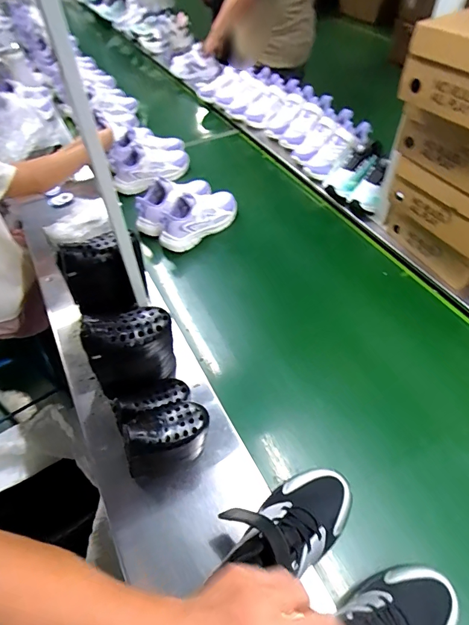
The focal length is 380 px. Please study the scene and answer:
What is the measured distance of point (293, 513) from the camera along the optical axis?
1.706 feet

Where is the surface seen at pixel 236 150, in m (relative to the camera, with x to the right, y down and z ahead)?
(0.006, -0.606, 1.435)

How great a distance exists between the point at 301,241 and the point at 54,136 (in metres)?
1.02

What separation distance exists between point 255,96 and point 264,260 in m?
0.74

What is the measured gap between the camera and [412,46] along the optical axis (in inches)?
24.43

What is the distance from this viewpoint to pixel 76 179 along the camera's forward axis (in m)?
1.19

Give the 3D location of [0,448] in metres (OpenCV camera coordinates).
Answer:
(-0.653, 0.380, 1.075)

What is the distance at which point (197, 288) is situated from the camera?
100.7cm

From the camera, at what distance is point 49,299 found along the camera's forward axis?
916mm

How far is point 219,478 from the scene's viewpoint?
2.056 ft

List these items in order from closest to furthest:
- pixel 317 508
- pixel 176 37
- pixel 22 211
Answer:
pixel 317 508 < pixel 22 211 < pixel 176 37

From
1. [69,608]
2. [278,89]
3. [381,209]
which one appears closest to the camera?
[69,608]

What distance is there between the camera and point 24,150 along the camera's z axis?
1.30m

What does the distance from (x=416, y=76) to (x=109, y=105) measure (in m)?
1.26

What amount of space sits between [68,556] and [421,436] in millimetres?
645

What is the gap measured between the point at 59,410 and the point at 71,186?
68.5 centimetres

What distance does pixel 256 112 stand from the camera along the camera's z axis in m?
1.41

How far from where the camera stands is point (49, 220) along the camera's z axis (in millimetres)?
1113

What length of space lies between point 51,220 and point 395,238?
954 millimetres

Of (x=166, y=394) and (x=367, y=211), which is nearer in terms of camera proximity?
(x=166, y=394)

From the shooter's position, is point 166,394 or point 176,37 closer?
point 166,394

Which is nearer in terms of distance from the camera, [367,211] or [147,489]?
[147,489]

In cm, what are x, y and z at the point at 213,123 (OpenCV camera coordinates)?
(-8.6, -78.1, 158.3)
